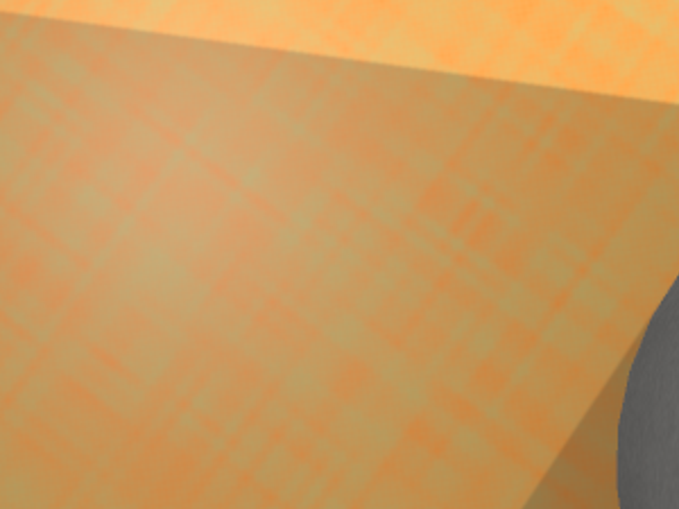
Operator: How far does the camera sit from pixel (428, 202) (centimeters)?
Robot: Its depth is about 18.9cm.
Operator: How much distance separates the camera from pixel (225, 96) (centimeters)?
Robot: 19.1cm.
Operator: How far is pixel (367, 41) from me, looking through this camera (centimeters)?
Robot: Roughly 19.1cm.
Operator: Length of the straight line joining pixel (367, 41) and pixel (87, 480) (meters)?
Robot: Approximately 0.075m.
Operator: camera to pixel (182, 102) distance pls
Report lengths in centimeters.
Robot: That's 19.1cm.
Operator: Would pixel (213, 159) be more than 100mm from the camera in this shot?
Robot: yes
